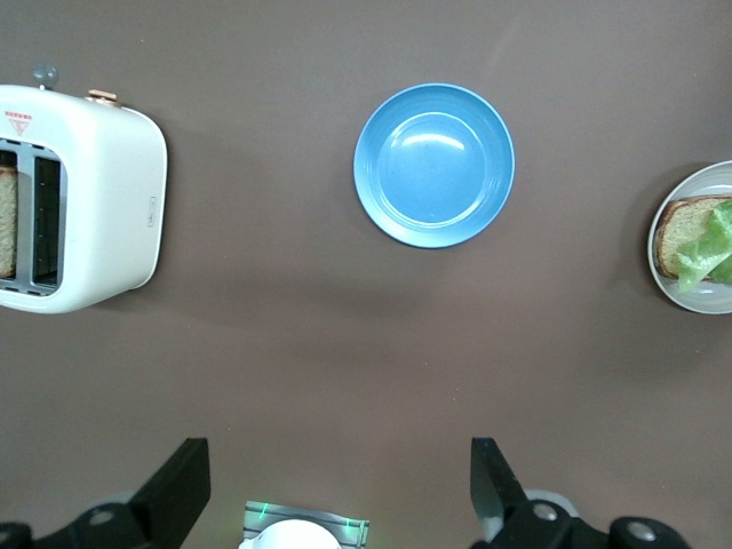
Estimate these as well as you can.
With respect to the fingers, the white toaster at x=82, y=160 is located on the left.
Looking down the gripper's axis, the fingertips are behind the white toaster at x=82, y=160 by 27.4 centimetres.
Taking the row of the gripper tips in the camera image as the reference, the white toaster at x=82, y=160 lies above it.
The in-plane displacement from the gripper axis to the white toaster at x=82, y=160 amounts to 26.7 centimetres left and 15.4 centimetres up.
